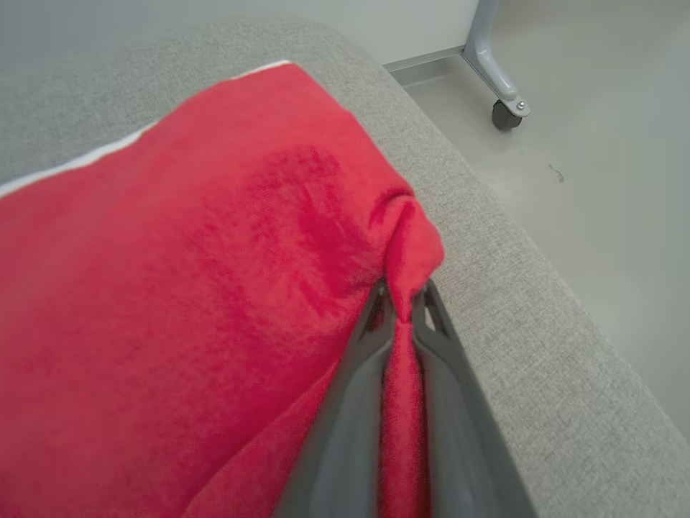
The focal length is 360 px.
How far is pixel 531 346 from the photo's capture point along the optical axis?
0.165 meters

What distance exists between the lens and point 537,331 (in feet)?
0.556

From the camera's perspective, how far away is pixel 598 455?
0.480ft

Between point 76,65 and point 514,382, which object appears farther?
point 76,65

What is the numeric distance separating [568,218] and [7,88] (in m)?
0.649

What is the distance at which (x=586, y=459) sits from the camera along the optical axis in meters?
0.145

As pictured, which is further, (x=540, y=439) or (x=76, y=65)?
(x=76, y=65)

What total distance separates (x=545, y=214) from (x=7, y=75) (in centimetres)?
62.5

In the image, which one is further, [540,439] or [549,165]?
[549,165]

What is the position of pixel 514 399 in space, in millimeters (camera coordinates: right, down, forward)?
(75, 63, 151)

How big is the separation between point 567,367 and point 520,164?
0.546 metres

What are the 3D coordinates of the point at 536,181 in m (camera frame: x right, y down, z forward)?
(0.336, -0.136, 0.590)

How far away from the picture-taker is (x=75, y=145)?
0.190 m

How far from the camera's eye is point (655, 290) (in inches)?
18.74

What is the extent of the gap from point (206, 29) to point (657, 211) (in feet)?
2.305

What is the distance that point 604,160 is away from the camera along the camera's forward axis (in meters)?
0.615

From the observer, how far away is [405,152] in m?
0.220

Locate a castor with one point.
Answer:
[505,115]
